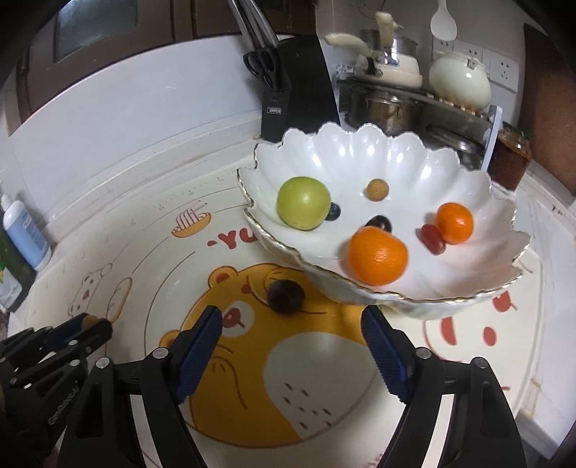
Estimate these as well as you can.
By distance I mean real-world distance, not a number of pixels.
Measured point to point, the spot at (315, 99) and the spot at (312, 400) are 18.3 inches apart.
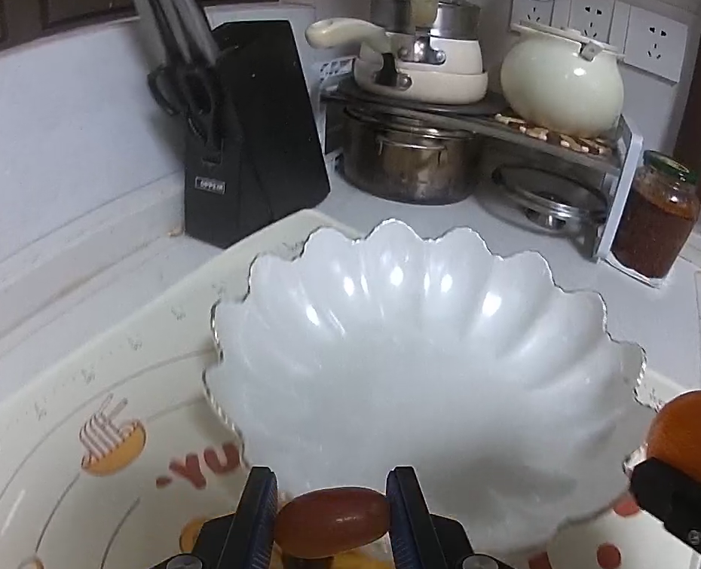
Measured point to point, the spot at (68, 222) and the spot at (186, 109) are 6.5 inches apart.
